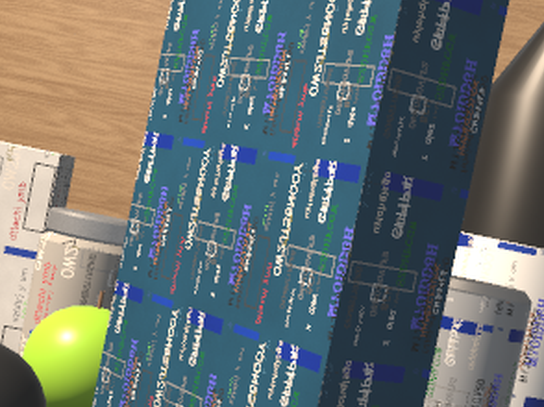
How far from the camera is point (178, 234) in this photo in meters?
0.656

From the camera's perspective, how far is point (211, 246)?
2.061ft

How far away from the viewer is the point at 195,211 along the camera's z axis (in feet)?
2.121

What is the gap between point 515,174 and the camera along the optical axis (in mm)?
692

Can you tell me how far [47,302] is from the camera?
2.643 ft

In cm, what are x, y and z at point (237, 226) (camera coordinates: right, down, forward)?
(-1.6, 1.1, 61.2)

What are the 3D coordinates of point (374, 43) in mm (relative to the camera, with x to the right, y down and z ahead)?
(43, -67, 547)

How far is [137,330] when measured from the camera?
0.675 metres

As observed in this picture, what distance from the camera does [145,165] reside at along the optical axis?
0.697m

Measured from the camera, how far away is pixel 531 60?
70.8 cm

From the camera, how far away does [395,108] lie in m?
0.542
